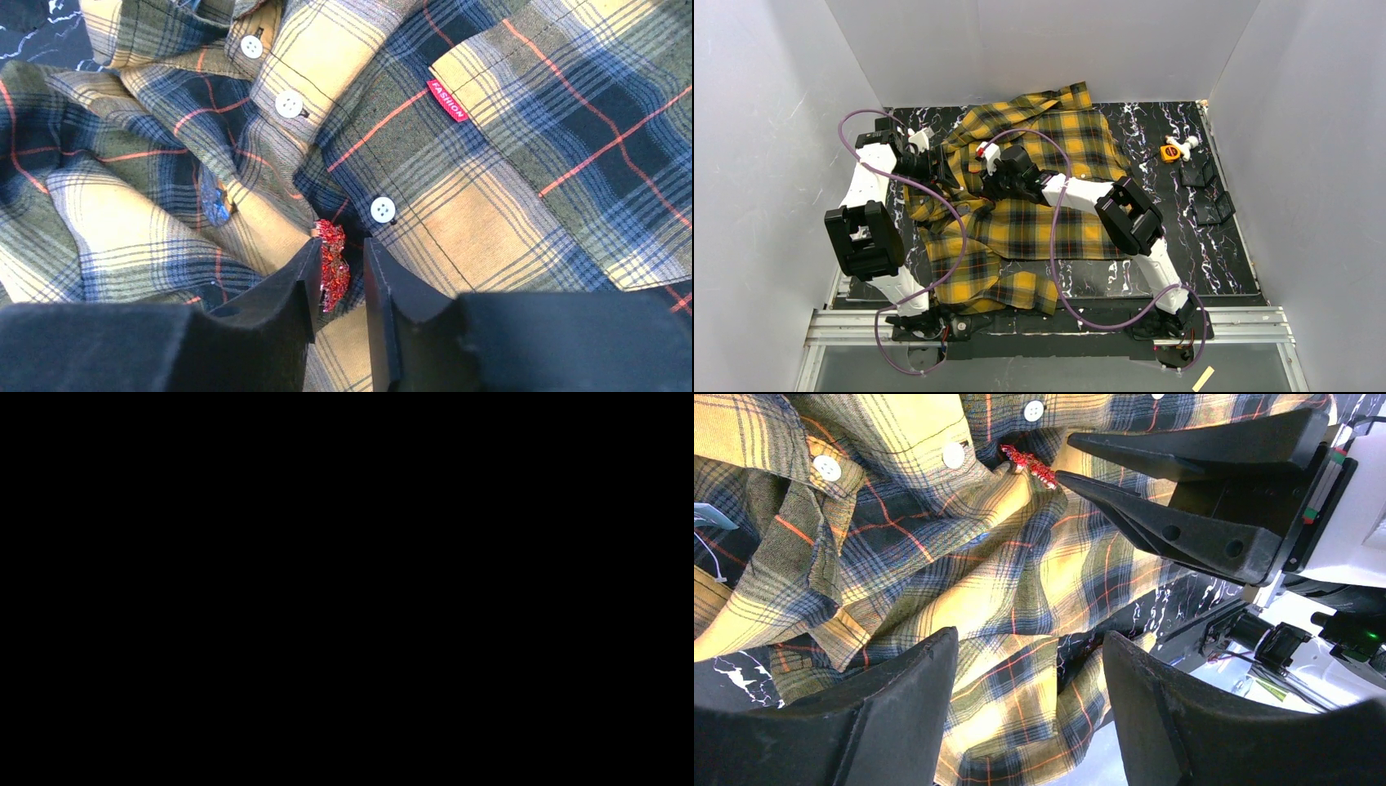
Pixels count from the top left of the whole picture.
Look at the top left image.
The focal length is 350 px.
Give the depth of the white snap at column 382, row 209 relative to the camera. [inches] 7 inches.
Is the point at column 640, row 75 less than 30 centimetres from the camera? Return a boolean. true
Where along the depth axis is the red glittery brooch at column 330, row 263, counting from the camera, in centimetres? That's 18 centimetres.
